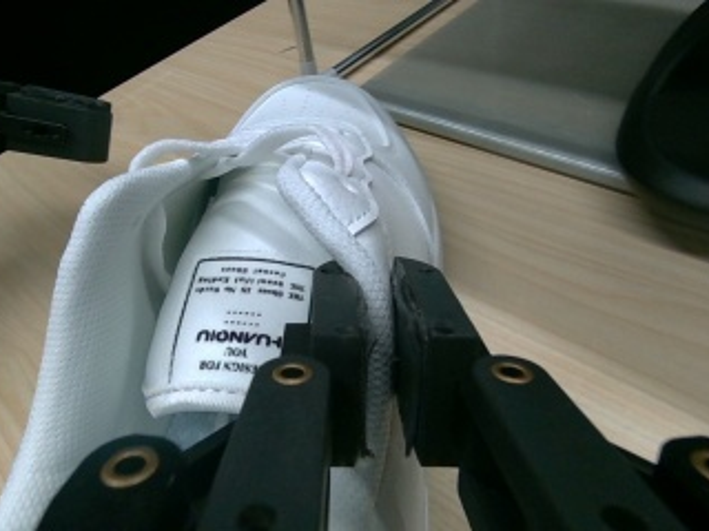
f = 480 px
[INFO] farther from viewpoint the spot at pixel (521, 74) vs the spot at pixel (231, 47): the spot at pixel (231, 47)
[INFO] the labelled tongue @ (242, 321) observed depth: 9.9 cm
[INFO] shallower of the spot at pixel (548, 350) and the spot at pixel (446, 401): the spot at pixel (446, 401)
